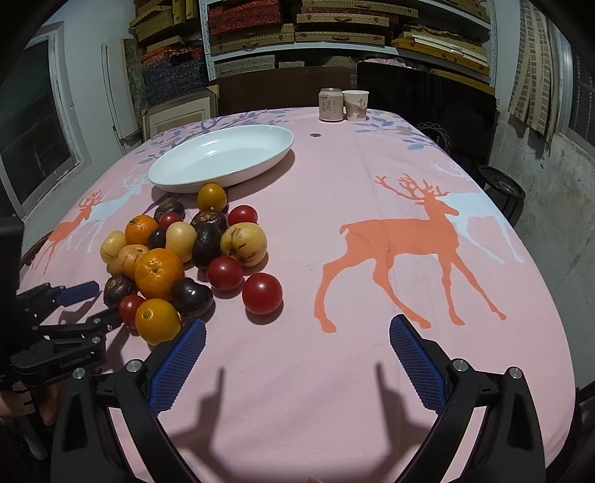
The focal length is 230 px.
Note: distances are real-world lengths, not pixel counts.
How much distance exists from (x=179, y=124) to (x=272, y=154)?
4.456ft

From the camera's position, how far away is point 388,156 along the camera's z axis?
0.35 meters

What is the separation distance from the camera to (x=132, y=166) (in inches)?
17.15

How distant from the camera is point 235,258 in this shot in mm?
190

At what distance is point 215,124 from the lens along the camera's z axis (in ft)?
1.95

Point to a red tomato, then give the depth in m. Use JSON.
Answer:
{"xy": [262, 293], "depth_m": 0.160}

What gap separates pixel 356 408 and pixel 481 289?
15.6cm

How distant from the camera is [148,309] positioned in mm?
136

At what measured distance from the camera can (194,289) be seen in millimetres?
161

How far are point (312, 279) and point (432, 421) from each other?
0.488 feet

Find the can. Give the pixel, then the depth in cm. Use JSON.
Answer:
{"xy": [330, 105], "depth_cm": 49.1}

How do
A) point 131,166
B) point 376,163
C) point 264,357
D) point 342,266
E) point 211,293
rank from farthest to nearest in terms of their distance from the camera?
point 131,166 > point 376,163 > point 342,266 > point 211,293 > point 264,357

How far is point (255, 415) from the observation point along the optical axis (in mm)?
118

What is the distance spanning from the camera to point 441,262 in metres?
0.19

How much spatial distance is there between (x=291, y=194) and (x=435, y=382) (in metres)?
0.26

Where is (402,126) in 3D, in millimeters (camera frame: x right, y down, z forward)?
(266, -325, 479)

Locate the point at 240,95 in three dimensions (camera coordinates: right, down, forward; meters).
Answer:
(-0.371, -0.998, 1.163)

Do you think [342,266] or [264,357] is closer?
[264,357]

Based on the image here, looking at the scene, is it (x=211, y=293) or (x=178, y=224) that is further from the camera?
(x=178, y=224)
